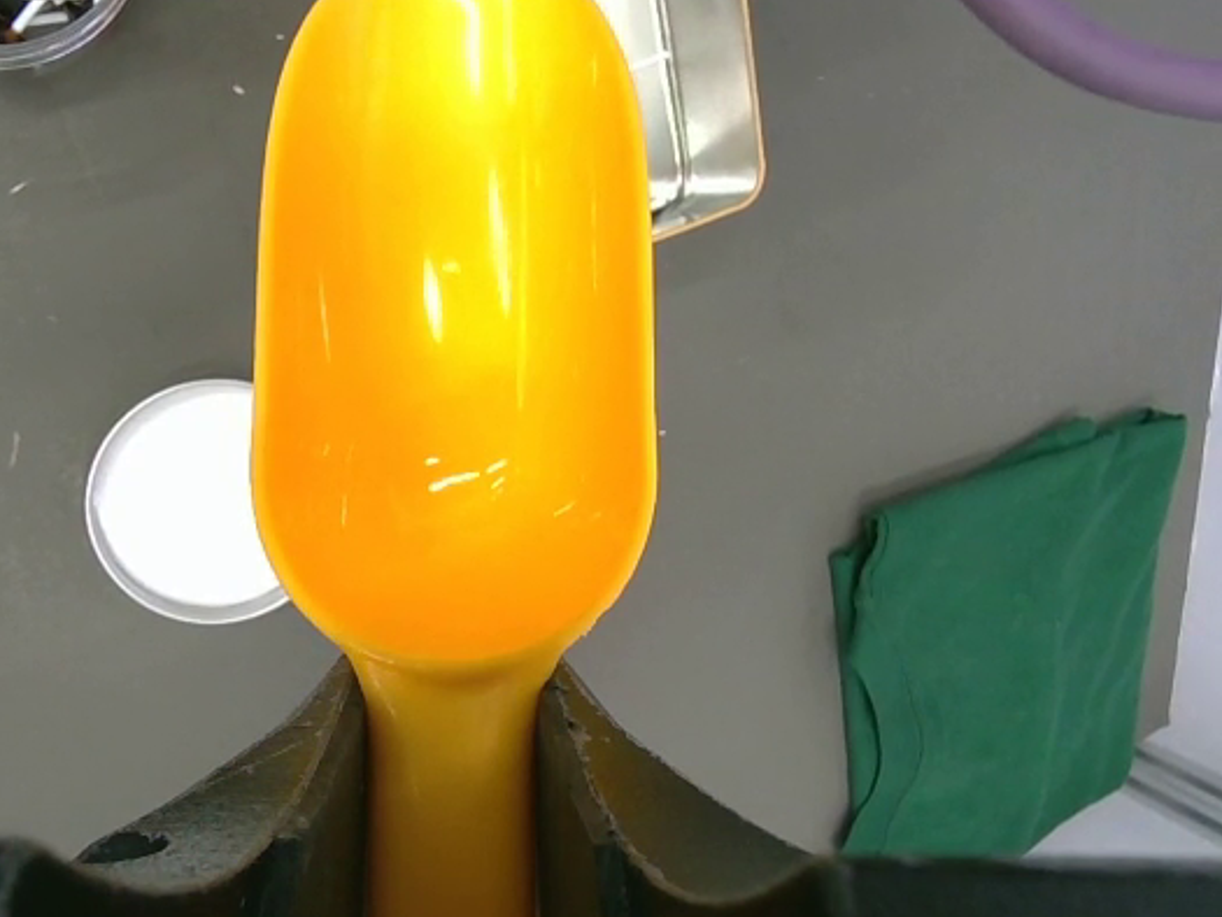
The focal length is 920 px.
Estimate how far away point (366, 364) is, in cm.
11.0
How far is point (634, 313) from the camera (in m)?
0.114
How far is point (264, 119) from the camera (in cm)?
28.6
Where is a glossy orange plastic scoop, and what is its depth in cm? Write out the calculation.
Position in the image: (457, 408)
Endpoints: (266, 542), (643, 542)
Size in pixels = 643 - 266 = 377 px
Physical size ≈ 4.7 cm
Depth = focal length × physical size / size in pixels = 920 × 4.7 / 377 = 11.5 cm
